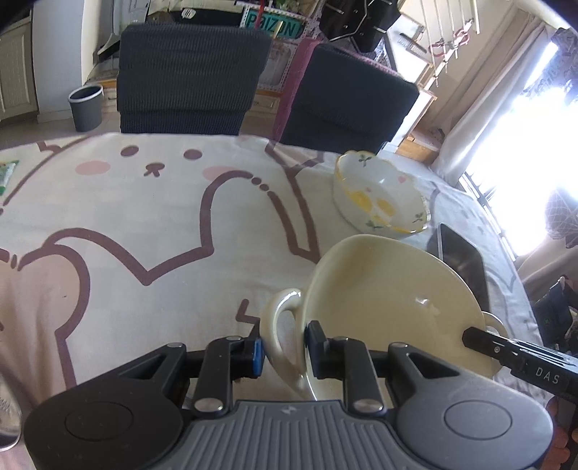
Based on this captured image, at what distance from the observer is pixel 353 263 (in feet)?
0.65

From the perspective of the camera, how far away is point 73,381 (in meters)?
0.15

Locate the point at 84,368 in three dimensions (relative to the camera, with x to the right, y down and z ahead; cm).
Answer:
(-16.2, 8.3, 15.8)

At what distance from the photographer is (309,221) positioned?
1.029 ft

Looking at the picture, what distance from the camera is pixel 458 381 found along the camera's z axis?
6.3 centimetres

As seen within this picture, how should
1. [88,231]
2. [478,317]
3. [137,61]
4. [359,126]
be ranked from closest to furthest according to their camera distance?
[478,317] → [88,231] → [137,61] → [359,126]

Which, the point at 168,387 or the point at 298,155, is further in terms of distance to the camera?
the point at 298,155

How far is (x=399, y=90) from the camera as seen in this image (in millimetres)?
686

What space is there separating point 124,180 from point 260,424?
1.001ft

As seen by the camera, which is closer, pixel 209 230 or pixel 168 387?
pixel 168 387

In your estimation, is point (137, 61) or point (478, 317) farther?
point (137, 61)

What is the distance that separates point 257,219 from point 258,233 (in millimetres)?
18

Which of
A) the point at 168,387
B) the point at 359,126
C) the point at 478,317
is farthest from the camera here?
the point at 359,126

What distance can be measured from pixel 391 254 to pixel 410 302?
45 mm

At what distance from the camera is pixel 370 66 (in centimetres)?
62.5

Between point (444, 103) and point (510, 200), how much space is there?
48.00 inches

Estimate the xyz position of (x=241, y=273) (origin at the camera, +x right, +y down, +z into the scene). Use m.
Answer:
(-0.044, 0.009, 0.250)

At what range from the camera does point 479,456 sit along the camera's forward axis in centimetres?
3.5

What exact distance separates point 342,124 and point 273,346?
0.89 metres

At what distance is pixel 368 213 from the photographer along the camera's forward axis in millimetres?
297

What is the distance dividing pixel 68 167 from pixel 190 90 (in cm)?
46.5

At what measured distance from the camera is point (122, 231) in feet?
0.75

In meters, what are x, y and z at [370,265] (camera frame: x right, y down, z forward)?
(0.065, 0.001, 0.204)
